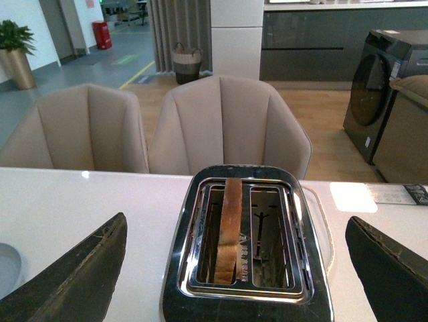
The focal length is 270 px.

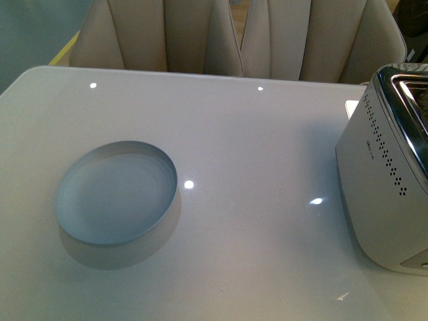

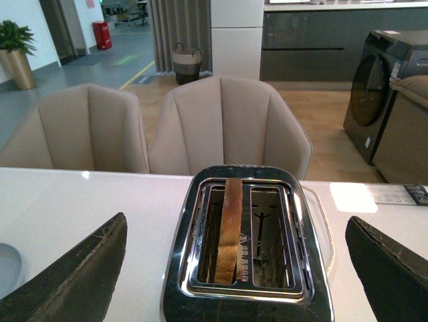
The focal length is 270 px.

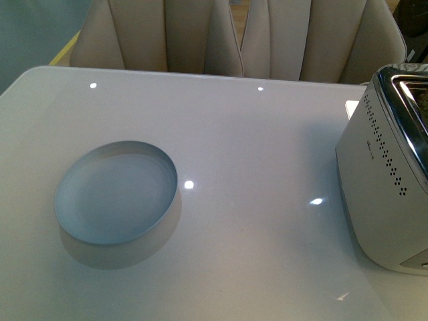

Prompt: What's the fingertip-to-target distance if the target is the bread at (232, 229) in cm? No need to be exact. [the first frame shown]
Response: Something like 15 cm.

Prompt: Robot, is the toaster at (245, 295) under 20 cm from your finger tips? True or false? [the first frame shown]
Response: true

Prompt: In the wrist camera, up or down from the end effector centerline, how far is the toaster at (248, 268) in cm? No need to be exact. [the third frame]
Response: 14 cm down relative to the gripper axis.

